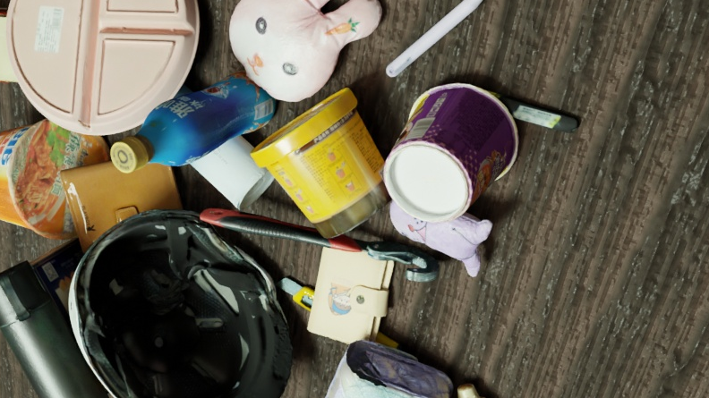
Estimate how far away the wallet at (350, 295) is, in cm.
91.9
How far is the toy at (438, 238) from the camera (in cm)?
81.6
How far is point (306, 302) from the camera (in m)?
0.949
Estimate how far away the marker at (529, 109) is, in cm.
76.0
